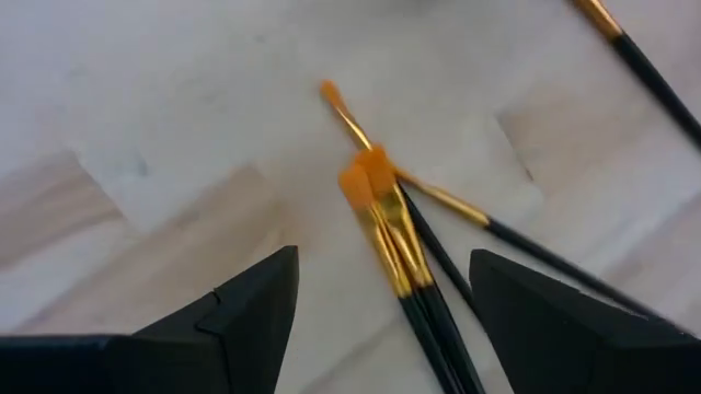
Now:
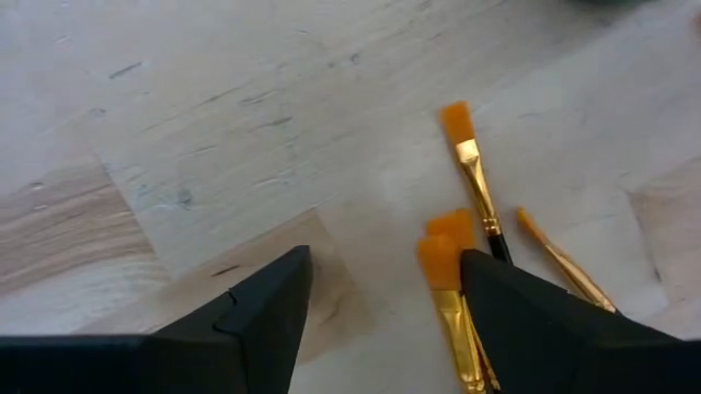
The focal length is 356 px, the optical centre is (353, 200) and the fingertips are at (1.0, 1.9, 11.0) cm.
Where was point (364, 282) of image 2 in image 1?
[300, 213]
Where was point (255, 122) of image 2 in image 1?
[191, 97]
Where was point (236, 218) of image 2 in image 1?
[186, 177]
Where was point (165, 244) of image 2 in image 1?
[132, 208]
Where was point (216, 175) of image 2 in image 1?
[165, 146]
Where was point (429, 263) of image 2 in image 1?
[349, 189]
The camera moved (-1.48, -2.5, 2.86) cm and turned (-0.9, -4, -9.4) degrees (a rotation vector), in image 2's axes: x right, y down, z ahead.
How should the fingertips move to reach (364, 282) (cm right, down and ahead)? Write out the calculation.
In image 1: (300, 213)
Lens distortion: small
With the camera's turn undone = (300, 213) rotated by (0.9, 4, 9.4) degrees = (324, 201)
Parallax in y = 201 − 282 = -81 px
Pixels from centre = 201 − 200 = 1 px
Depth = (focal length × move down − pixels from centre × move ahead) / parallax = (356 × (-2.5) − 1 × 2.86) / (-81) = (-890 − 2.86) / (-81) = -892.86 / (-81) = 11.0 cm
Right of the camera = (x − centre x) × depth / focal length = (364 − 353) × 11.0 / 356 = 0.3 cm
Down from the camera = (y − centre y) × depth / focal length = (282 − 200) × 11.0 / 356 = 2.5 cm
From the fingertips = (right, down, depth) − fingertips = (0.3, 2.5, 11.0) − (1.0, 1.9, 11.0) = (-0.7, 0.6, 0.0) cm
Between the fingers? yes
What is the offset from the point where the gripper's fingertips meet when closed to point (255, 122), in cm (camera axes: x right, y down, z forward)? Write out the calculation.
In image 1: (191, 97)
Lens distortion: small
With the camera's turn undone = (191, 97) rotated by (0.9, 4, 9.4) degrees = (238, 71)
Parallax in y = 71 − 122 = -51 px
Pixels from centre = 71 − 200 = -129 px
Depth = (focal length × move down − pixels from centre × move ahead) / parallax = (356 × (-2.5) − (-129) × 2.86) / (-51) = (-890 − (-368.94)) / (-51) = -521.06 / (-51) = 10.2 cm
Right of the camera = (x − centre x) × depth / focal length = (255 − 353) × 10.2 / 356 = -2.8 cm
Down from the camera = (y − centre y) × depth / focal length = (122 − 200) × 10.2 / 356 = -2.2 cm
From the fingertips = (right, down, depth) − fingertips = (-2.8, -2.2, 10.2) − (1.0, 1.9, 11.0) = (-3.8, -4.1, -0.8) cm
Between the fingers? no
